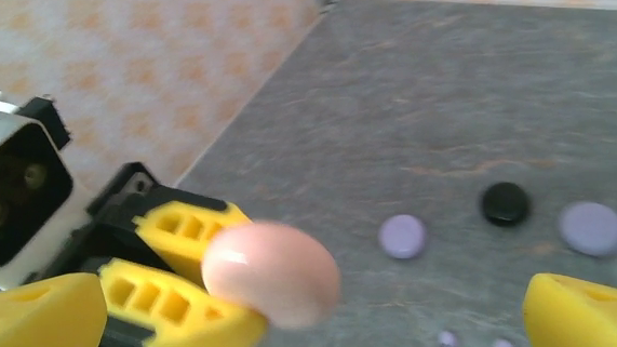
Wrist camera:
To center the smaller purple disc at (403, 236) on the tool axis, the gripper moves 3.9 inches to the right and 8.9 inches down.
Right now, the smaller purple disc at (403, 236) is 15.1 inches from the gripper tips.
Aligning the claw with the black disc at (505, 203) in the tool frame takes 7.7 inches to the right and 7.0 inches down.
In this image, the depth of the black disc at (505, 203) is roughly 16.8 inches.
